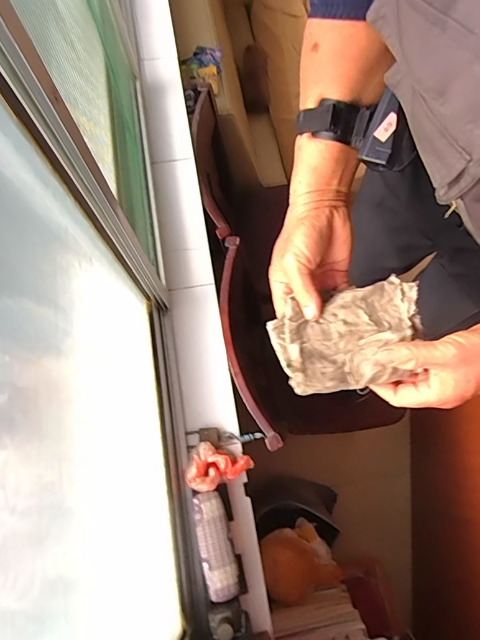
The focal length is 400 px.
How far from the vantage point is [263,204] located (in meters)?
1.416

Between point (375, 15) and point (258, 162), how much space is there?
1.257 m

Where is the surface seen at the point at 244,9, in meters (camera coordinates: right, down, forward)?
(0.016, -1.239, 1.601)

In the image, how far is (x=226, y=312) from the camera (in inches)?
31.92

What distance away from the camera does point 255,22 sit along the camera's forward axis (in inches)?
60.88

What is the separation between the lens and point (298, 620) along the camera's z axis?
0.916m

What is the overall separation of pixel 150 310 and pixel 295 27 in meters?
1.539

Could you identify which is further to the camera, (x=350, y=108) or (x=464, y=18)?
(x=350, y=108)

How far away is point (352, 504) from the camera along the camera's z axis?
1402mm

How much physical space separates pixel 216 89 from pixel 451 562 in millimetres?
1476

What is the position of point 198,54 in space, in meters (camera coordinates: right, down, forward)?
(-0.117, -0.747, 1.132)

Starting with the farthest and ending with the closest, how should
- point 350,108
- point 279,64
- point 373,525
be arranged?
point 279,64 → point 373,525 → point 350,108

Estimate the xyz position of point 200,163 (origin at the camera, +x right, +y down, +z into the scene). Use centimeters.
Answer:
(-9.6, -38.1, 97.4)

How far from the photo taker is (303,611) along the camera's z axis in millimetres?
949

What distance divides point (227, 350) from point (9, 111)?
53.3 centimetres

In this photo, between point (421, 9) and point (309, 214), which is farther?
point (309, 214)

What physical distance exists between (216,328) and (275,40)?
4.390 ft

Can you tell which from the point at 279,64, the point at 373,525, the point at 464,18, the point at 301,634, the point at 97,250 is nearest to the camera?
the point at 464,18

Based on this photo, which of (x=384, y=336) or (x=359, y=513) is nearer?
(x=384, y=336)

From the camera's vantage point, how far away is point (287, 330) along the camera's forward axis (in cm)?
41.5

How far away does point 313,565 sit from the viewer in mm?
1012

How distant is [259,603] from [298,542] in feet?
1.402

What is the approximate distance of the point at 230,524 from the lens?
0.672 metres
